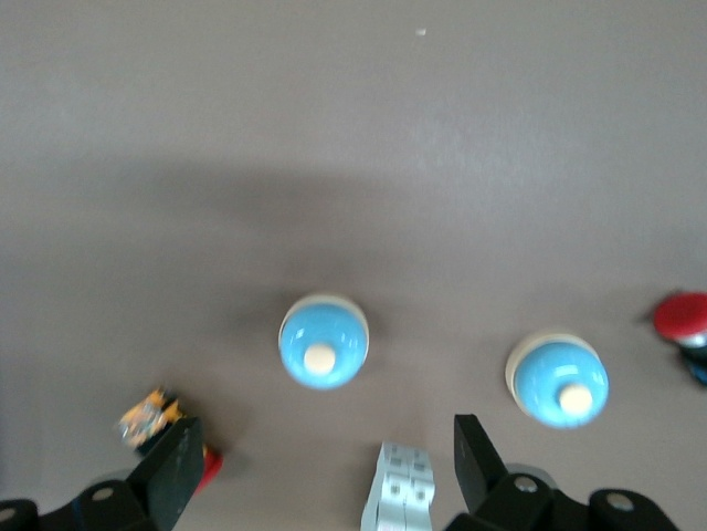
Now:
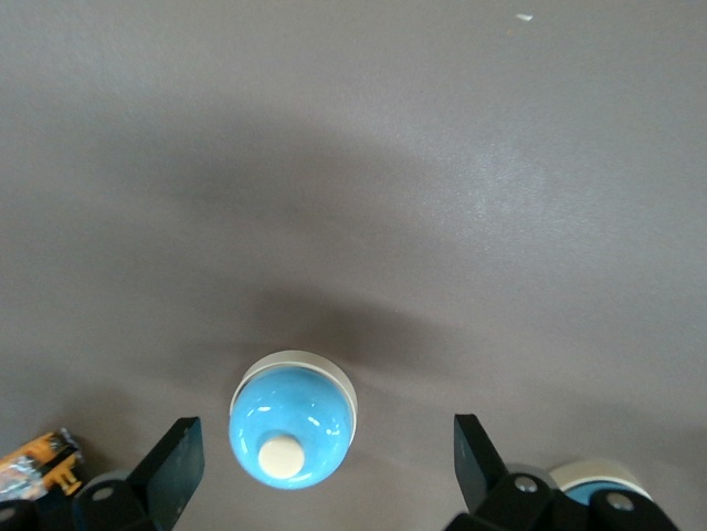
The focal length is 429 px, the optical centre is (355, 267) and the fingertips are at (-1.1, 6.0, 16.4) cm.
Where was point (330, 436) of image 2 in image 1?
[351, 346]
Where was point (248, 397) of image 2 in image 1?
[289, 330]
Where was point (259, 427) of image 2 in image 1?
[300, 346]
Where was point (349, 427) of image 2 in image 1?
[364, 339]
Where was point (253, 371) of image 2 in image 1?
[290, 312]
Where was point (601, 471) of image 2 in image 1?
[550, 332]
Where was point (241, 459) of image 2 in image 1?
[290, 372]
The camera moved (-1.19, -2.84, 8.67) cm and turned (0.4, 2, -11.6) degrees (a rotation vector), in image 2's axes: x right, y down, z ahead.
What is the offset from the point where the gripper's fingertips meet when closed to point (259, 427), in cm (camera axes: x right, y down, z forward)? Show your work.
Match in image 1: (300, 346)
Lens distortion: small
Without the rotation = (300, 346) rotated by (-0.4, -2, 11.6) degrees = (270, 335)
Disparity in y = 335 - 427 = -92 px
Pixels from centre = 335 - 267 = 68 px
Depth = (focal length × move down - pixels from centre × move ahead) / disparity = (429 × (-2.84) - 68 × 8.67) / (-92) = (-1218.36 - 589.56) / (-92) = -1807.92 / (-92) = 19.7 cm
Right of the camera = (x - centre x) × depth / focal length = (259 - 355) × 19.7 / 429 = -4.4 cm
Down from the camera = (y - centre y) × depth / focal length = (427 - 267) × 19.7 / 429 = 7.3 cm
From the fingertips = (right, down, depth) - fingertips = (-4.4, 7.3, 19.7) - (-1.1, 6.0, 16.4) = (-3.3, 1.3, 3.3) cm
Is that point where the fingertips would close? no
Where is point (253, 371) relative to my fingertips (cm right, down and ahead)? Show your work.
Match in image 1: (290, 312)
Lens distortion: small
Without the rotation = (290, 312) rotated by (-0.4, -2, 11.6) degrees = (267, 300)
Disparity in y = 300 - 371 = -71 px
Pixels from centre = 300 - 267 = 33 px
Depth = (focal length × move down - pixels from centre × move ahead) / disparity = (429 × (-2.84) - 33 × 8.67) / (-71) = (-1218.36 - 286.11) / (-71) = -1504.47 / (-71) = 21.2 cm
Right of the camera = (x - centre x) × depth / focal length = (253 - 355) × 21.2 / 429 = -5.0 cm
Down from the camera = (y - centre y) × depth / focal length = (371 - 267) × 21.2 / 429 = 5.1 cm
From the fingertips = (right, down, depth) - fingertips = (-5.0, 5.1, 21.2) - (-1.1, 6.0, 16.4) = (-3.9, -0.9, 4.8) cm
Is that point where the fingertips would close? no
